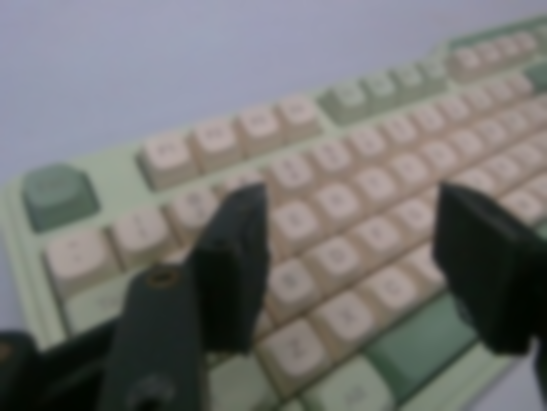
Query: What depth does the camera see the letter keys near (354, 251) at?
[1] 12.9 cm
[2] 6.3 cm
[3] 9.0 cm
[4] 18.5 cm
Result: 1
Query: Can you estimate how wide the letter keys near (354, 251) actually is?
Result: 1.7 cm.
